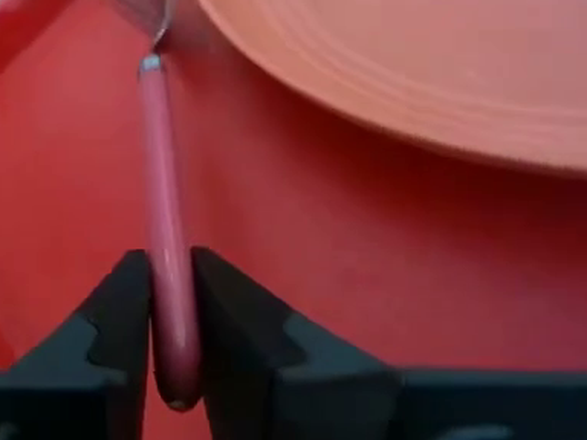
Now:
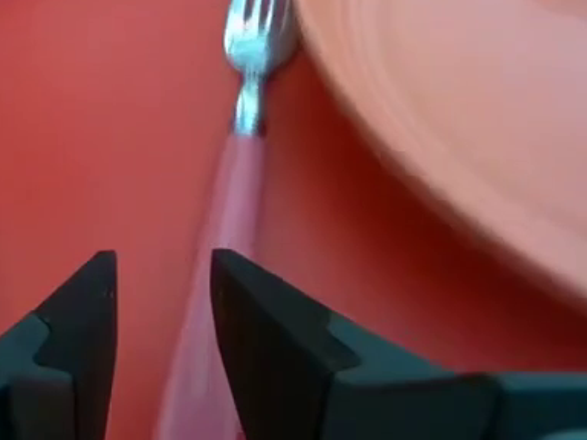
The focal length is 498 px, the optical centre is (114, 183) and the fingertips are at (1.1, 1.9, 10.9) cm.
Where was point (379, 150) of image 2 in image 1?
[329, 107]
